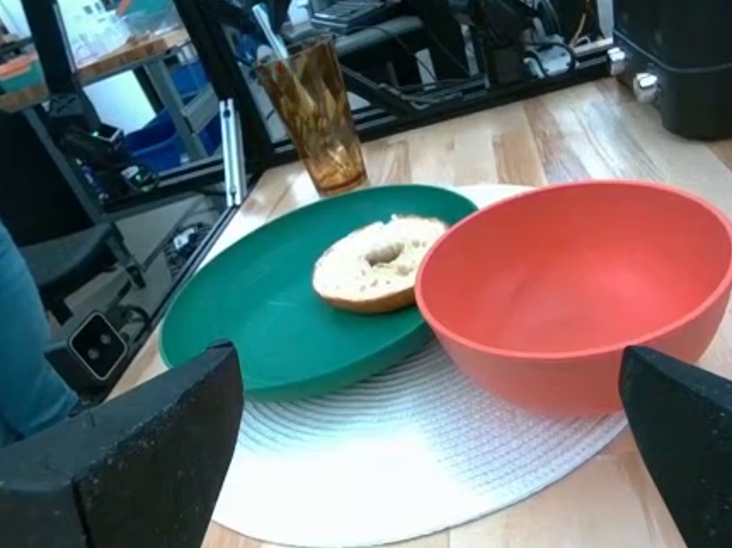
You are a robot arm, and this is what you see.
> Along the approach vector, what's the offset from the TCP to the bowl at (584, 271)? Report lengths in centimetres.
21.6
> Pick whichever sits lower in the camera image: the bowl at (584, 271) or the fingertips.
the fingertips
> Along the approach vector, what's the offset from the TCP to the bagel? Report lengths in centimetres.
29.1
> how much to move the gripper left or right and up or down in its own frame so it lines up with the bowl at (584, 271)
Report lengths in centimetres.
11.1 to the right / 5.8 down
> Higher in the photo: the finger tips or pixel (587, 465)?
the finger tips
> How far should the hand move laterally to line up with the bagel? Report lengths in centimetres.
2.1 to the left
